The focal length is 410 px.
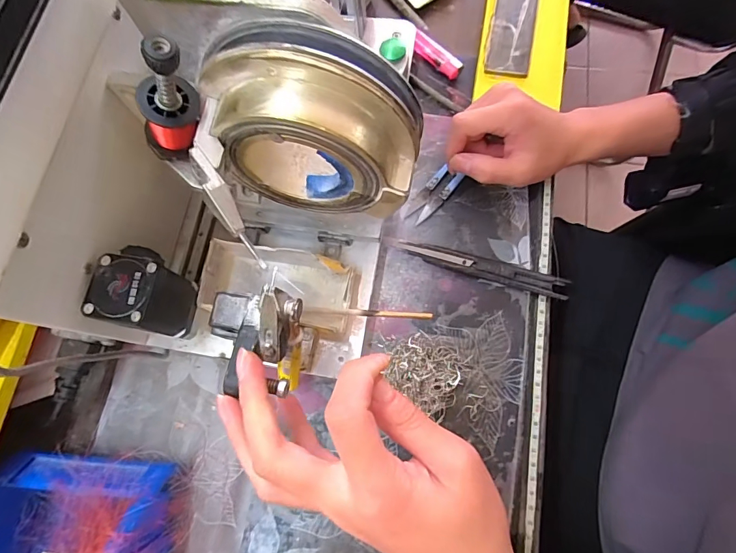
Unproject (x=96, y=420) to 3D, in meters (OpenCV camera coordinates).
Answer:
(-0.228, 0.121, 0.345)

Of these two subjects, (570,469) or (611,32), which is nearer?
(570,469)

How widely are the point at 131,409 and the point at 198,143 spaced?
255mm

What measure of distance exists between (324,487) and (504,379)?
195 millimetres

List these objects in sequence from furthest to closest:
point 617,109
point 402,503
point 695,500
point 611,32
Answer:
1. point 611,32
2. point 617,109
3. point 695,500
4. point 402,503

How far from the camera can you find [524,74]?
396mm

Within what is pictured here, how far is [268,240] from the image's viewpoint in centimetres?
36.1

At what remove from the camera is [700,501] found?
11.96 inches

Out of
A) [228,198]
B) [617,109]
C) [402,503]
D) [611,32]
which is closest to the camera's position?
[402,503]

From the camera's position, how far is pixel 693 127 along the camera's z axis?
339 mm

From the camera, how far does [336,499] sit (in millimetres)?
188

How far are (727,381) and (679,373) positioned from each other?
42 mm

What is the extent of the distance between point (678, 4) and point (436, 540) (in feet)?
3.107

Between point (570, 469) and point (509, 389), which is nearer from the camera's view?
point (509, 389)

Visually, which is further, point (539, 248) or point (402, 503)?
point (539, 248)

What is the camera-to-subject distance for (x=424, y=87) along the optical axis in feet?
1.345

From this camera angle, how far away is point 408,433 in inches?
7.84

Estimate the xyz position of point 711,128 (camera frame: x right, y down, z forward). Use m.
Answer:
(0.279, -0.120, 0.334)

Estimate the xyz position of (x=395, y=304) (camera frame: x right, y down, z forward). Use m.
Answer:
(0.024, 0.024, 0.356)

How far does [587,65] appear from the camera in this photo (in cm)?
118.0

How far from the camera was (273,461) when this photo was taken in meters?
0.186

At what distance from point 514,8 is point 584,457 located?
456 millimetres

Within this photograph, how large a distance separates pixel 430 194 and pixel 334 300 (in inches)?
5.33
